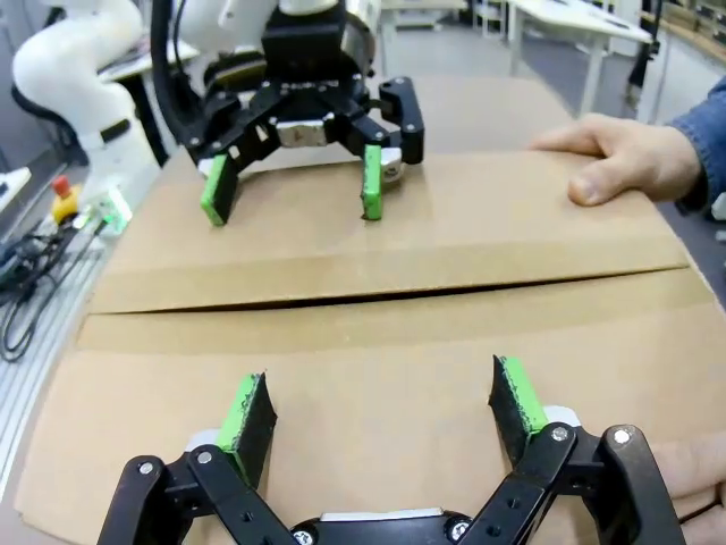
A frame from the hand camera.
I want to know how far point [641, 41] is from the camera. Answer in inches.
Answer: roughly 48.0in
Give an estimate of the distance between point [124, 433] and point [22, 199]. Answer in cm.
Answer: roughly 310.7cm
